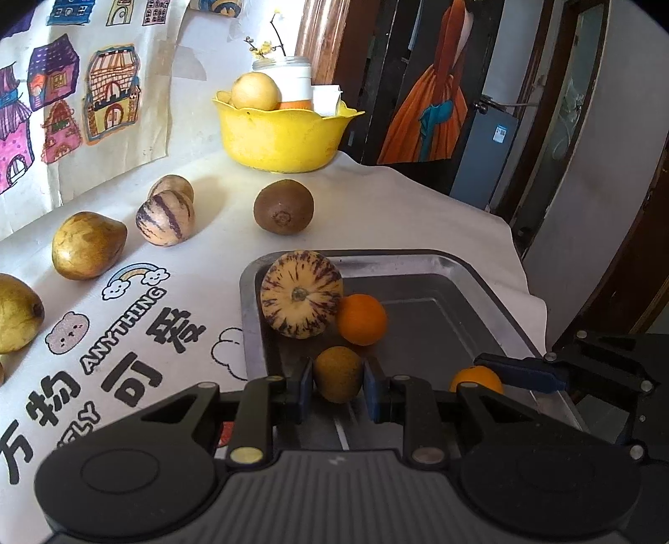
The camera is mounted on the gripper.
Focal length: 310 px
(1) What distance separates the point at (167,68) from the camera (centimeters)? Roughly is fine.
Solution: 26 cm
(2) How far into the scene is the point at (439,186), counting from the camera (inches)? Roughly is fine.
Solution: 49 in
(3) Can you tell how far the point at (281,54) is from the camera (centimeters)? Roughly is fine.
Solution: 37 cm
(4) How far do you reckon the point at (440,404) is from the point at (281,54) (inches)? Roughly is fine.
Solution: 20 in
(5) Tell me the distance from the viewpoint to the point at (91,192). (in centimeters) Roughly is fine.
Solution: 24 cm
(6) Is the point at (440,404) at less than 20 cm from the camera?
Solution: yes
